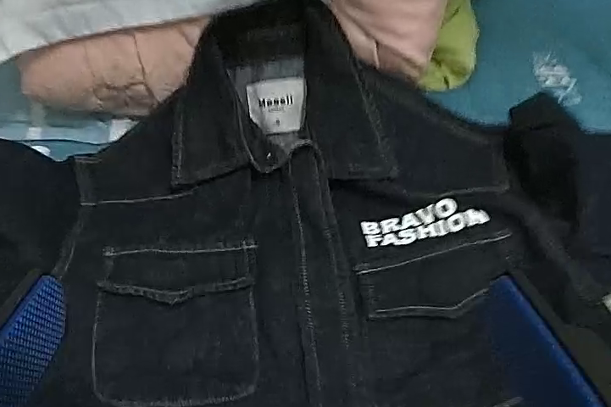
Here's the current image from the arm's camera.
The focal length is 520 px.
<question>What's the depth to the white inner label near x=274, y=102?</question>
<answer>Close to 45.5 centimetres.</answer>
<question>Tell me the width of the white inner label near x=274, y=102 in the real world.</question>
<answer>I'd put it at 4.9 centimetres.</answer>
